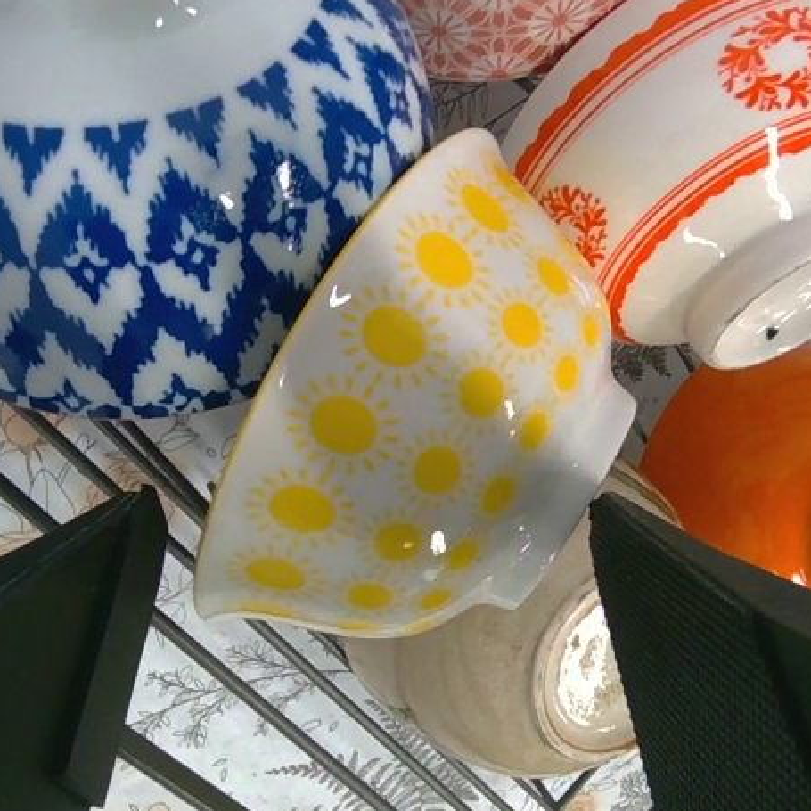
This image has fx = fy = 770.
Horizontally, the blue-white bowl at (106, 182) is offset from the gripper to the left.
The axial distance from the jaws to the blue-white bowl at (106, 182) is 1 centimetre.
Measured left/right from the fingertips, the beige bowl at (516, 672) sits 4 centimetres right.
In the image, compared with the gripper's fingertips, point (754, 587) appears lower.
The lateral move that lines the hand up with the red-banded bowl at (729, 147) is 7 centimetres right.
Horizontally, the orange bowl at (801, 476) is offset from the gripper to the right.
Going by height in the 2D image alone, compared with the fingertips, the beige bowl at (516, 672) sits lower.
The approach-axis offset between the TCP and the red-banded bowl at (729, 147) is 6 centimetres.
